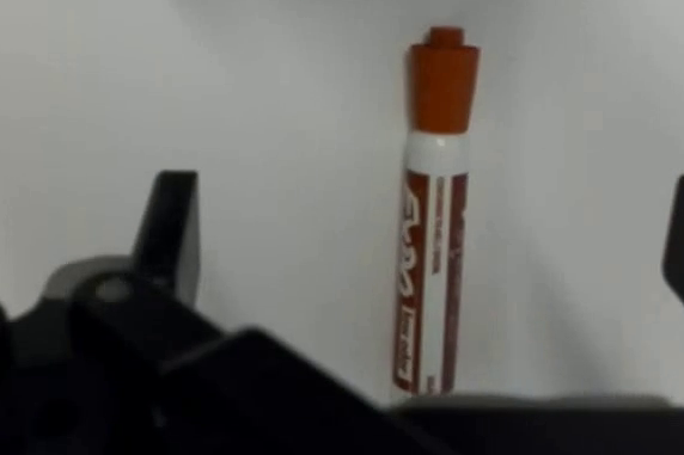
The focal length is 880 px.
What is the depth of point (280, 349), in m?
0.096
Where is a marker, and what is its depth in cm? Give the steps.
Pixel: (431, 248)
Edge pixels: (402, 212), (463, 216)
Apparent span = sqrt((463 - 402)^2 + (216 - 212)^2) = 61 px
Actual span: about 1.7 cm
Depth = focal length * actual span / apparent span = 880 * 1.7 / 61 = 24.5 cm
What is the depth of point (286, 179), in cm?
25.9
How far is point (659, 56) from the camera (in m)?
0.240
